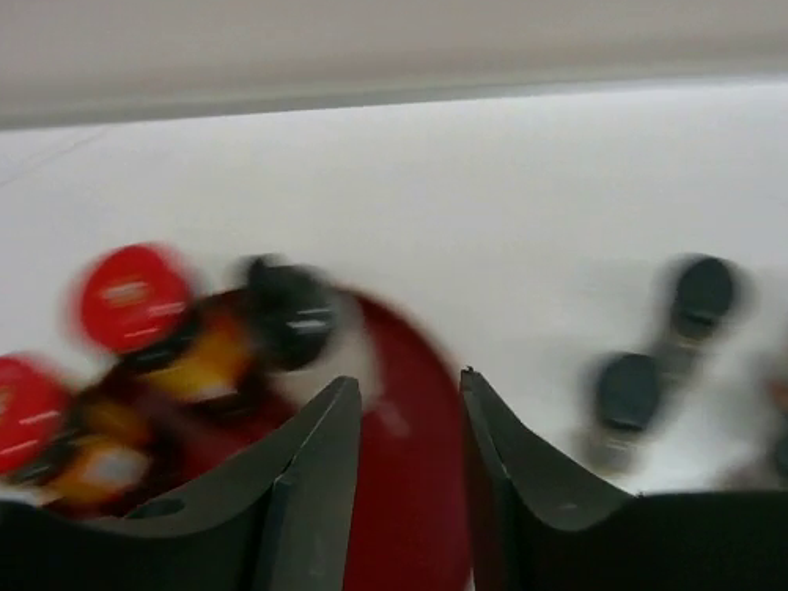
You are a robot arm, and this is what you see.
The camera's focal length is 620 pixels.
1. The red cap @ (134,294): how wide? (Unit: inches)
2.3 in
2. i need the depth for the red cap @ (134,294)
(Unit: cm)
32.5 cm
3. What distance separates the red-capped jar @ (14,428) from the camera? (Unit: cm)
29.7 cm
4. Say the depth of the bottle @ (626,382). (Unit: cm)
29.7 cm
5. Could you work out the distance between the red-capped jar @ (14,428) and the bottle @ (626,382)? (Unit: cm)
29.7 cm
